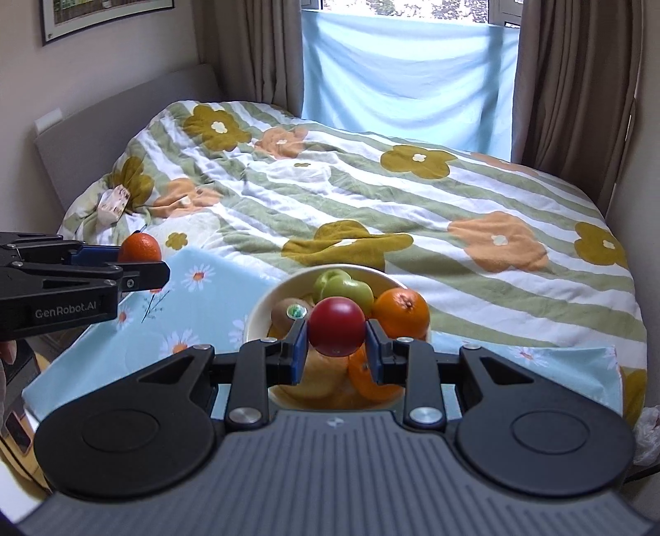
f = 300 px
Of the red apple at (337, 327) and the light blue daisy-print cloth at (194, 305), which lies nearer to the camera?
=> The red apple
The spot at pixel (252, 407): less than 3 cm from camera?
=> No
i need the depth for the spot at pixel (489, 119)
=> 125.8 cm
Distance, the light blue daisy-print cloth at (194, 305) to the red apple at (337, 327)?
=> 32.9 cm
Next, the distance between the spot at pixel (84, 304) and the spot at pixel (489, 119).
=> 159.5 cm
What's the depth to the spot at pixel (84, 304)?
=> 9.9 cm
